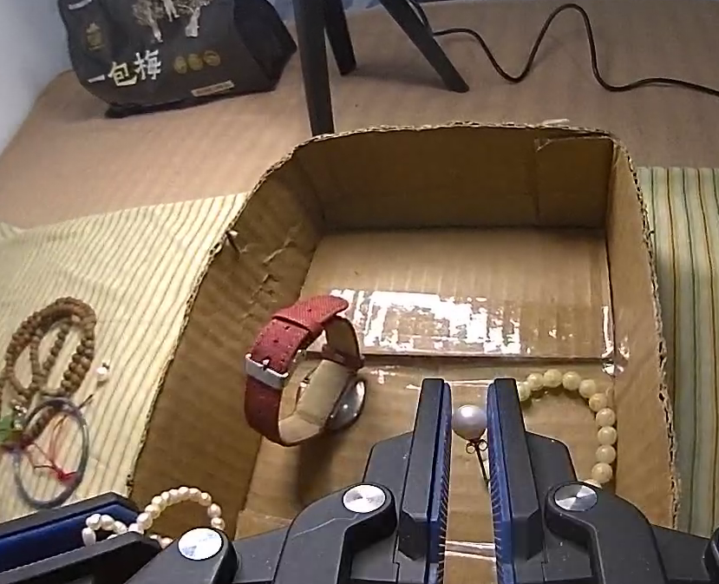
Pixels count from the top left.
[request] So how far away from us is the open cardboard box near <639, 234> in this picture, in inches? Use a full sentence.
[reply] The range from the camera to the open cardboard box near <639, 234> is 6.9 in.
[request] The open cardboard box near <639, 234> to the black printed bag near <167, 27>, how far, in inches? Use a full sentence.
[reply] The estimated distance from the black printed bag near <167, 27> to the open cardboard box near <639, 234> is 16.9 in.
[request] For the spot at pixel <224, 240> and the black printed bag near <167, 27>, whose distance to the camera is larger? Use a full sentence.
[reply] From the camera's viewpoint, the farther of the spot at pixel <224, 240> and the black printed bag near <167, 27> is the black printed bag near <167, 27>.
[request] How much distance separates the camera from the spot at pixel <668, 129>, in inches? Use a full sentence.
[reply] The spot at pixel <668, 129> lies at roughly 11.0 in from the camera.
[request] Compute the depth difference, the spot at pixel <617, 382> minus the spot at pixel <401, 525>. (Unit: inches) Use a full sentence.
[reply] Seen from the camera, the spot at pixel <617, 382> lies further off than the spot at pixel <401, 525> by about 4.6 in.
